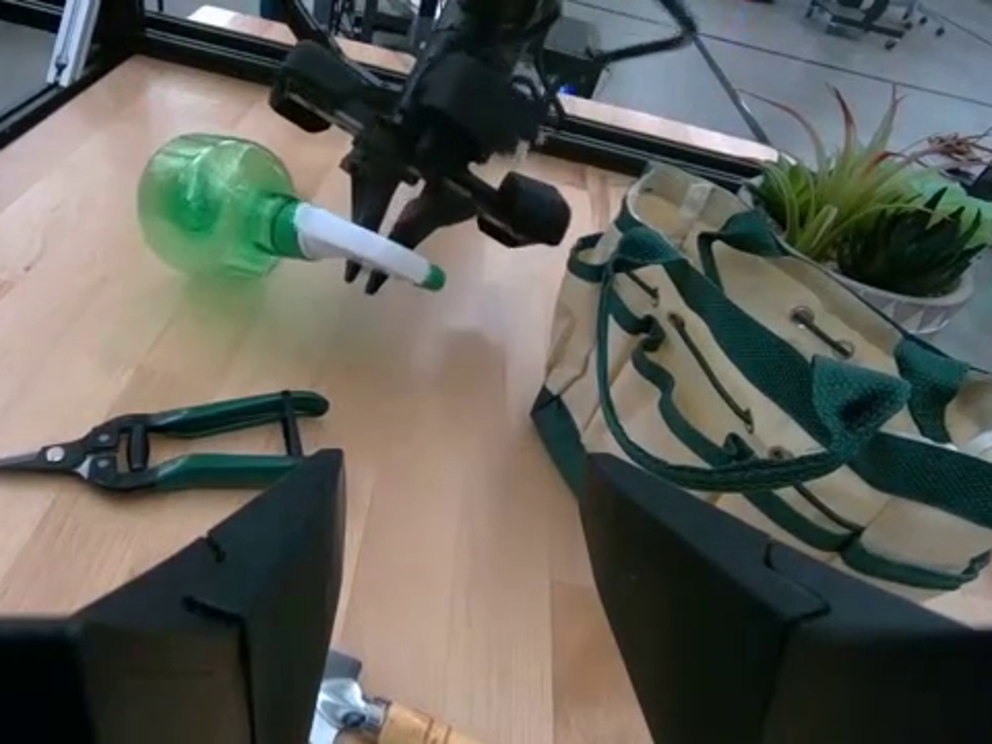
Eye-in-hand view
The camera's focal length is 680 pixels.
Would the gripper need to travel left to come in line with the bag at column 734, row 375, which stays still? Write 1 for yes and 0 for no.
0
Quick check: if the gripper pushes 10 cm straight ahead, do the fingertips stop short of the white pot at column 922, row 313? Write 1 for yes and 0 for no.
1
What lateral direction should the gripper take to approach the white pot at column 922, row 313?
right
